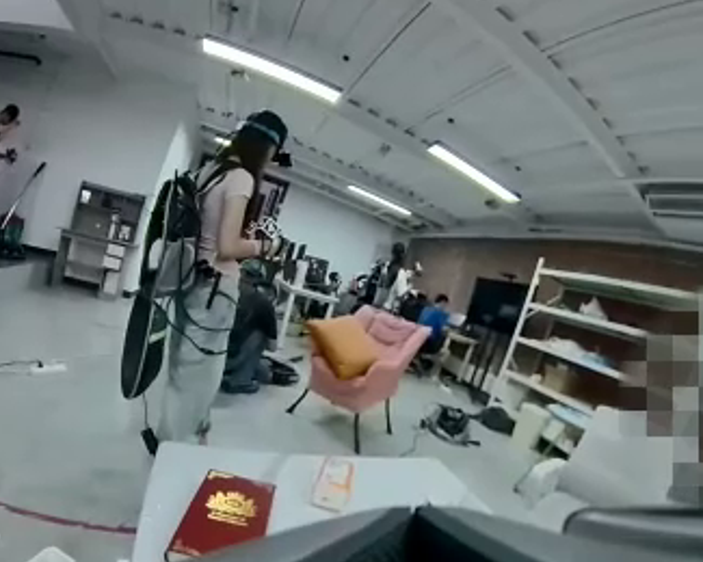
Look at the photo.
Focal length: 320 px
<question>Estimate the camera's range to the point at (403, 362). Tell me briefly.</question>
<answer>2.09 m, roughly.</answer>
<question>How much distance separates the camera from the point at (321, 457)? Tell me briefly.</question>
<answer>Estimated at 0.96 m.</answer>
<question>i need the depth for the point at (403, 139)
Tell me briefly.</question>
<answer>Estimated at 3.65 m.</answer>
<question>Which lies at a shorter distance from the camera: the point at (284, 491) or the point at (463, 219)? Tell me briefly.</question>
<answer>The point at (284, 491) is nearer.</answer>
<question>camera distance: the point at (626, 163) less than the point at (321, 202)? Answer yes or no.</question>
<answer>yes</answer>
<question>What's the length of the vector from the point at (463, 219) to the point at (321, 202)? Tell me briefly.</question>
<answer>approx 2.56 m</answer>
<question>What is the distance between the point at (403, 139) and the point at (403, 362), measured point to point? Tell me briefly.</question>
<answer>It comes to 2.67 m.</answer>
